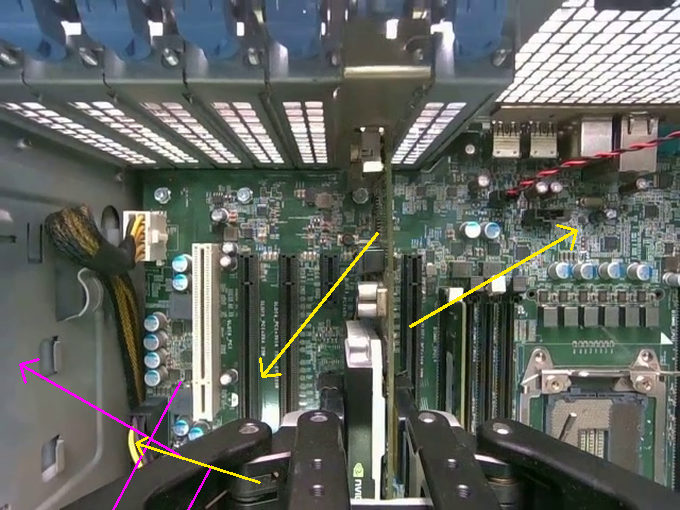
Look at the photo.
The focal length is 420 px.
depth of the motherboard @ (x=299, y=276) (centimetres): 21.2
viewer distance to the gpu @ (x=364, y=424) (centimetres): 13.1
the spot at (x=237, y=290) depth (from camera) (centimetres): 21.0
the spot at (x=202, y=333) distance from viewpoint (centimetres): 20.1
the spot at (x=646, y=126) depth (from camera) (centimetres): 18.3
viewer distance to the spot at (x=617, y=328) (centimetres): 21.3
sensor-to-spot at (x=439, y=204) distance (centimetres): 21.2
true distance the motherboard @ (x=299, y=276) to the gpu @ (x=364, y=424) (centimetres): 9.6
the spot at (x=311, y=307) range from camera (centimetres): 21.2
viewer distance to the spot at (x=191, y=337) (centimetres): 21.1
